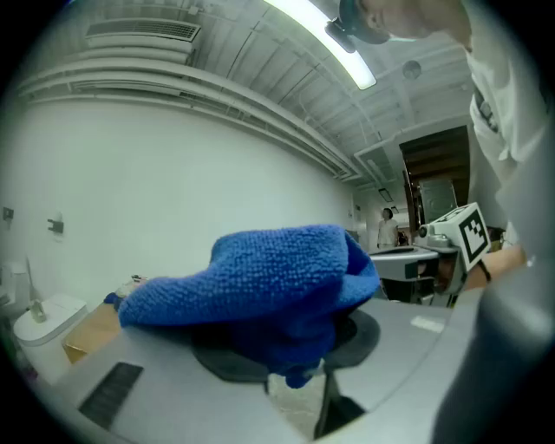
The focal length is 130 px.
Q1. I'd like to know which is nearer the camera: point (375, 201) or point (290, 136).
A1. Point (290, 136)

Q2. Tell me the distance from the camera to point (219, 139).
A2. 1.3 meters

Q3. delta depth point (399, 201) vs point (224, 217)?
A3. 1.9 meters

Q4. How far does point (338, 128) lie from the point of view of this shot?
A4. 1.7 meters

Q5. Determine whether point (329, 186) is positioned at a distance of less than 1 meter from the camera. Return a boolean.
A5. False

